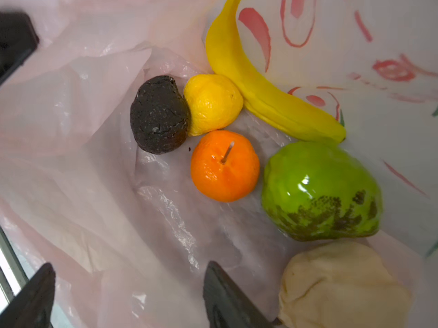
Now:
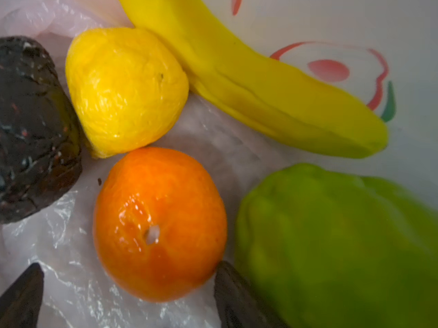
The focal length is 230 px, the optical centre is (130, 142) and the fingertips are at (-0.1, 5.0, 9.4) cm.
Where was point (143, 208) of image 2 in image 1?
[220, 150]
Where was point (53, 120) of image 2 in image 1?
[183, 109]
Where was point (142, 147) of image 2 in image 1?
[218, 129]
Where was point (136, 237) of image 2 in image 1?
[216, 162]
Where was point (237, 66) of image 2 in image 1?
[267, 95]
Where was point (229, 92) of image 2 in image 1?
[263, 108]
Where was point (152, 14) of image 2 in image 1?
[226, 69]
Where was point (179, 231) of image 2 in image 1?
[237, 161]
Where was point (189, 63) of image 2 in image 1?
[243, 92]
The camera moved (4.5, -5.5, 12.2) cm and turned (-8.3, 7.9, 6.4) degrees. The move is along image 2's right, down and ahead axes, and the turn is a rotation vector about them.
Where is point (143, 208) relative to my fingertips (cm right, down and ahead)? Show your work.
Match in image 1: (220, 150)
Lens distortion: small
With the camera's turn undone = (220, 150) rotated by (8.3, -7.9, -6.4) degrees = (184, 109)
Shift in y = 109 - 208 = -99 px
Pixels from centre = 109 - 142 = -33 px
Depth = (focal length * move down - pixels from centre * move ahead) / shift = (230 * (-5.5) - (-33) * 12.2) / (-99) = (-1265 - (-402.6)) / (-99) = -862.4 / (-99) = 8.7 cm
Right of the camera: about 0.5 cm
Down from the camera: about 2.3 cm
Offset = (right, down, depth) - fingertips = (0.5, 2.3, 8.7) - (-0.1, 5.0, 9.4) = (0.6, -2.7, -0.7) cm
Is that point where the fingertips would close? no
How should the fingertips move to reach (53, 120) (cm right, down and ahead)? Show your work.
Match in image 1: (183, 109)
Lens distortion: small
With the camera's turn undone = (183, 109) rotated by (8.3, -7.9, -6.4) degrees = (146, 71)
Shift in x = 146 - 53 = 93 px
Pixels from centre = 146 - 130 = 16 px
Depth = (focal length * move right - pixels from centre * move ahead) / shift = (230 * 4.5 - 16 * 12.2) / 93 = (1035 - 195.2) / 93 = 839.8 / 93 = 9.0 cm
Right of the camera = (x - centre x) * depth / focal length = (53 - 130) * 9.0 / 230 = -3.0 cm
Down from the camera = (y - centre y) * depth / focal length = (120 - 142) * 9.0 / 230 = -0.9 cm
Offset = (right, down, depth) - fingertips = (-3.0, -0.9, 9.0) - (-0.1, 5.0, 9.4) = (-2.9, -5.9, -0.4) cm
Is that point where the fingertips would close? no
